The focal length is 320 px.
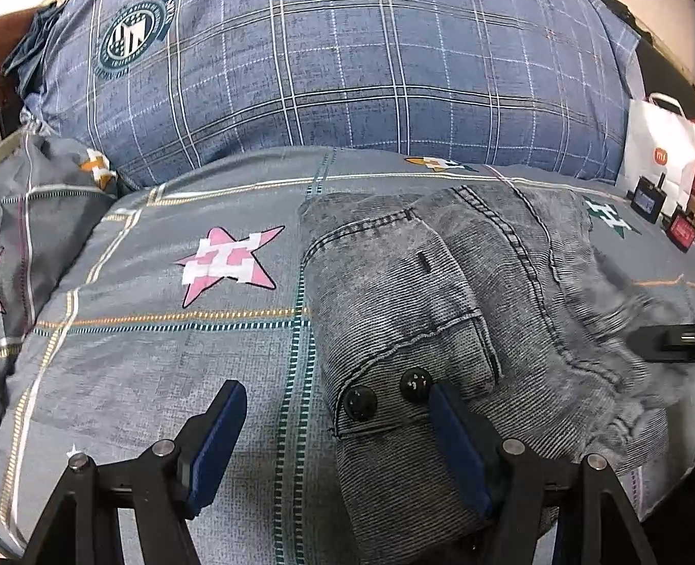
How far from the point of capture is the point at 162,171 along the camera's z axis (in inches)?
17.09

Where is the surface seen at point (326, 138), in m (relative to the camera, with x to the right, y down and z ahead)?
(-0.030, -0.223, 0.452)

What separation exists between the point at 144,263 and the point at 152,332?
0.331 ft

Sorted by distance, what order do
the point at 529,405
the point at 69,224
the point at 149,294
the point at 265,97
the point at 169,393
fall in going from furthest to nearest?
the point at 265,97 → the point at 69,224 → the point at 149,294 → the point at 169,393 → the point at 529,405

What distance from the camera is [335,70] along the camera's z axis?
15.43 inches

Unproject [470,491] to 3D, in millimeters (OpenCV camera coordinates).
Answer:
(34, 56, 67)

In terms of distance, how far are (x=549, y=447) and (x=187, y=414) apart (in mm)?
191

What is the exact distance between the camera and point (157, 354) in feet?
0.638

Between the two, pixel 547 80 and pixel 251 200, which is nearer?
pixel 251 200

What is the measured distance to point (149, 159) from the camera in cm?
41.4

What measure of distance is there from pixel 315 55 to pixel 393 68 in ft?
0.391

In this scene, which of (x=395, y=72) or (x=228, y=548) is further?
(x=395, y=72)

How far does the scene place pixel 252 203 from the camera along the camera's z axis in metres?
0.332

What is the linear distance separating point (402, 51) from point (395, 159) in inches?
7.26

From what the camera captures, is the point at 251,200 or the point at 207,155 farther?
the point at 207,155

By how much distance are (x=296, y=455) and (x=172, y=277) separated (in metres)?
0.191

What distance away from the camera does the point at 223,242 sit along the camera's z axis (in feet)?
0.927

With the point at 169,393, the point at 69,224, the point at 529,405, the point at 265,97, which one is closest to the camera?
the point at 529,405

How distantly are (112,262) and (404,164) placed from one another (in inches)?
15.55

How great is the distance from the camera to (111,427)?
15.2 cm

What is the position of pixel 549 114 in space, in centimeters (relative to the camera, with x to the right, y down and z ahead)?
(37.6, -31.8, 43.6)

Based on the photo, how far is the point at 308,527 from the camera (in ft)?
0.403

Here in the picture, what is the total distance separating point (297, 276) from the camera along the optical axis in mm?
243
